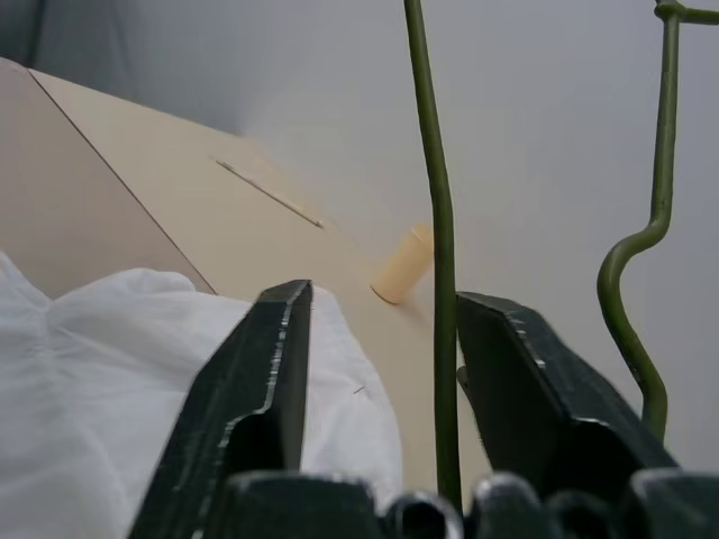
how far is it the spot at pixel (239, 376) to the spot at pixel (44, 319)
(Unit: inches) My estimate is 10.2 in.
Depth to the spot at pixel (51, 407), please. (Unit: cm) I'd estimate 22.3 cm.
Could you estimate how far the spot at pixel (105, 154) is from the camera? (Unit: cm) I'd estimate 50.0 cm.
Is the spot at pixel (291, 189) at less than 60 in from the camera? Yes.
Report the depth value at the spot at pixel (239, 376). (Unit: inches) Close to 2.5 in.
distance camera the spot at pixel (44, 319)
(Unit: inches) It's about 10.2 in away.
